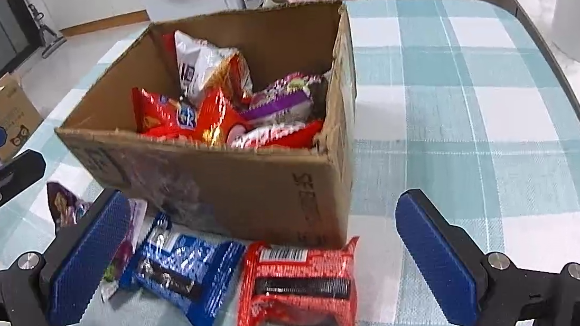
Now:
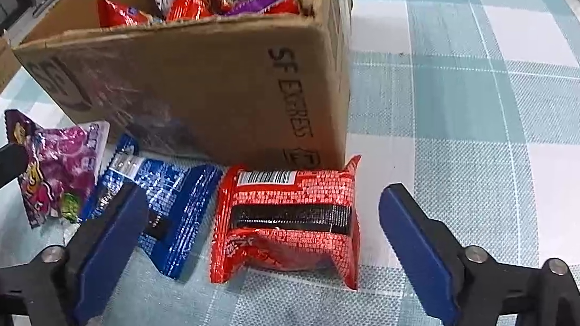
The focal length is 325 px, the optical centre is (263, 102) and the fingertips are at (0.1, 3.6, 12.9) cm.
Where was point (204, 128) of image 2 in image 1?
[231, 214]
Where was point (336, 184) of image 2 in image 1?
[339, 261]
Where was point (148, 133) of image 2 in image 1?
[180, 212]
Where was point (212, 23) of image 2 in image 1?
[250, 153]
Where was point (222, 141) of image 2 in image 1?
[246, 223]
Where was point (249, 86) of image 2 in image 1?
[272, 192]
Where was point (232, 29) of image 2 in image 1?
[266, 159]
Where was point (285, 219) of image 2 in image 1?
[299, 288]
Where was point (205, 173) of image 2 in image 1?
[230, 248]
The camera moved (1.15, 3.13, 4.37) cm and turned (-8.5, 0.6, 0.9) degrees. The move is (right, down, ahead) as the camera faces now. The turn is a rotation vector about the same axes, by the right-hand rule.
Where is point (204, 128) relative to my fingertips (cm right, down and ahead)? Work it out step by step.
Match in image 1: (231, 214)
Lens distortion: too large to triangulate
Depth by eye ≈ 18.1 cm
Right of the camera = (x - centre x) × depth / focal length = (204 - 263) × 18.1 / 325 = -3.3 cm
Down from the camera = (y - centre y) × depth / focal length = (128 - 102) × 18.1 / 325 = 1.4 cm
Offset = (right, down, depth) - fingertips = (-3.3, 1.4, 18.1) - (0.1, 3.6, 12.9) = (-3.4, -2.2, 5.2) cm
Is that point where the fingertips would close? no
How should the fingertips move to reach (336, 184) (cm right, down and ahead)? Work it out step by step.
Match in image 1: (339, 261)
Lens distortion: too large to triangulate
Depth by eye ≈ 15.6 cm
Right of the camera ≈ 3.7 cm
Down from the camera ≈ 4.1 cm
Offset = (right, down, depth) - fingertips = (3.7, 4.1, 15.6) - (0.1, 3.6, 12.9) = (3.6, 0.5, 2.7) cm
Is that point where the fingertips would close? no
